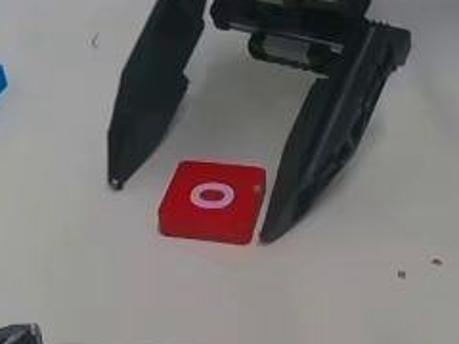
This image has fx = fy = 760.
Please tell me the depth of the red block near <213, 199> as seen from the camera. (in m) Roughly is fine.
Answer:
0.25
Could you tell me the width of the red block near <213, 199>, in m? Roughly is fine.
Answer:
0.03
